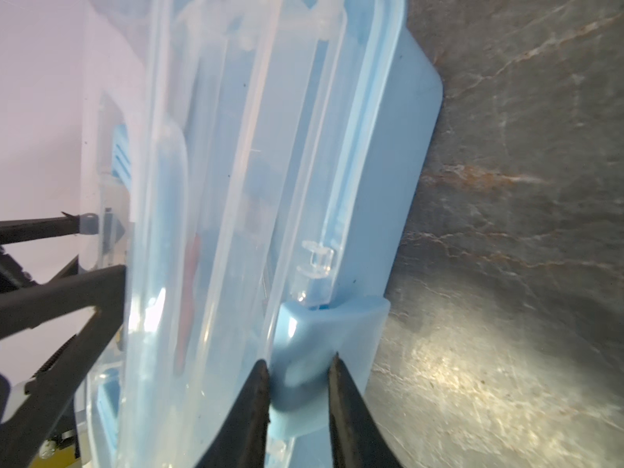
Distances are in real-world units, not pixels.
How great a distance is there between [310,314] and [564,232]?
10.4cm

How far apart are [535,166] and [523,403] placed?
93mm

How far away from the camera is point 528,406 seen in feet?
0.388

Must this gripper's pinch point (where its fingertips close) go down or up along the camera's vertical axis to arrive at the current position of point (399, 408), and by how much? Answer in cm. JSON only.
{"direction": "down", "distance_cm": 4.4}

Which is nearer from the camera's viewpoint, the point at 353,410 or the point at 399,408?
the point at 353,410

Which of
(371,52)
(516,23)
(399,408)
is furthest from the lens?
(399,408)

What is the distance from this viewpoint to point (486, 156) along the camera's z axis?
0.125 metres

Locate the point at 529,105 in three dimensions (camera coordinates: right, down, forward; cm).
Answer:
(9.0, -5.0, 11.5)

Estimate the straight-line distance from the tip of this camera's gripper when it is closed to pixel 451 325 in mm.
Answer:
85

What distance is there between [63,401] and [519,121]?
21.0 centimetres

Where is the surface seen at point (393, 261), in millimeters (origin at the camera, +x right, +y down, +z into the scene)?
(46, 15, 154)

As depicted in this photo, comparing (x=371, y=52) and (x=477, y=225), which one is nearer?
(x=371, y=52)

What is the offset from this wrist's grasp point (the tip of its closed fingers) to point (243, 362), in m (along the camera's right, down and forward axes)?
(-0.024, 0.002, 0.015)

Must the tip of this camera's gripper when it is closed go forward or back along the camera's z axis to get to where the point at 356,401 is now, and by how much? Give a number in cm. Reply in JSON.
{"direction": "back", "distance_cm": 1.9}

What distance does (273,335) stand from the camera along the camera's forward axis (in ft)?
0.315

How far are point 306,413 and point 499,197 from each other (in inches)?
4.61

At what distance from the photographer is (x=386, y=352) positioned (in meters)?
0.160

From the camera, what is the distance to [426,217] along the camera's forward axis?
14.3cm

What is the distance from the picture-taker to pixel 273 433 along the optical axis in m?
0.094

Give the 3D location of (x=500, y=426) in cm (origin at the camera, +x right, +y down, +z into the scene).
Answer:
(8.4, 8.0, 12.5)

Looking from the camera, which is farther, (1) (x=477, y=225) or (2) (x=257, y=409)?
(1) (x=477, y=225)

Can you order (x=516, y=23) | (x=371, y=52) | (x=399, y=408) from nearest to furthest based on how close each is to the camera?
(x=371, y=52), (x=516, y=23), (x=399, y=408)

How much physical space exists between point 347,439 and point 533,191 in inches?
4.53

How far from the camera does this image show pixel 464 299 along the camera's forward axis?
5.21 inches

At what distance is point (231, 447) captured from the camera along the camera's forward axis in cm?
6.3

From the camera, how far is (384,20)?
89 millimetres
